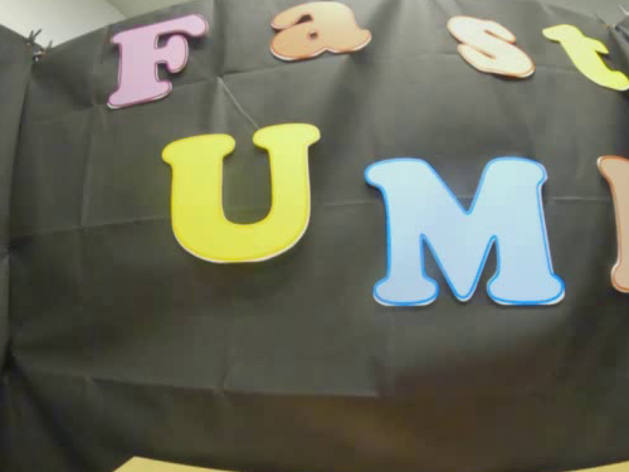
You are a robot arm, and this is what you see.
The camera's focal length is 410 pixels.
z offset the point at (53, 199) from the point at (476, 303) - 16.8 cm.
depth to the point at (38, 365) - 72.7 cm.
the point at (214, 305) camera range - 72.5 cm.
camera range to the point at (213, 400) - 67.1 cm.
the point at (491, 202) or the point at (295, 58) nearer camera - The point at (491, 202).
